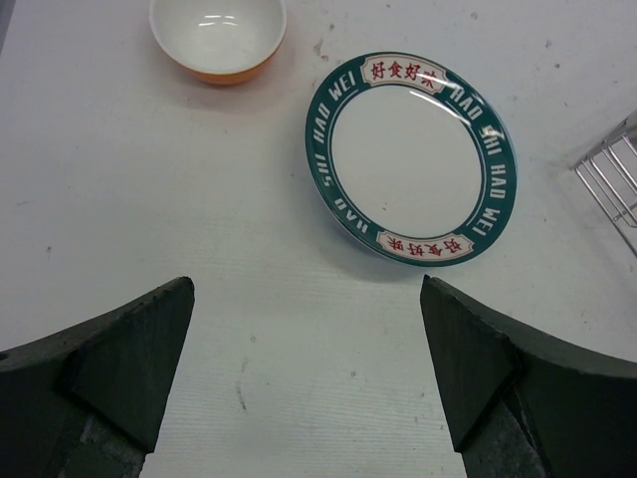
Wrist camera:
[request] Can the hand, opened 100 millimetres, get around the plate at (410, 159)? Return a boolean.
[reply] False
